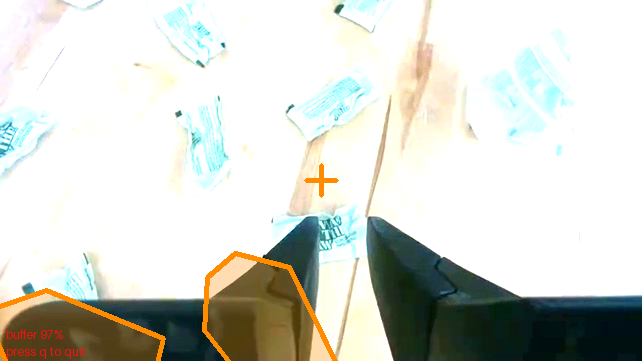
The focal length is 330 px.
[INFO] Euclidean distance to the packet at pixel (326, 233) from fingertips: 7.1 centimeters
